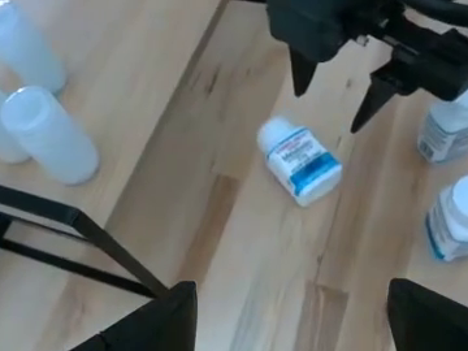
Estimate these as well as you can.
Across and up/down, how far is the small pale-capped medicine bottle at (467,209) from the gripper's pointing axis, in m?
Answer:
0.148m right, 0.039m down.
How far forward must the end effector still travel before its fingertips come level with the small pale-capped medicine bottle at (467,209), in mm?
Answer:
201mm.
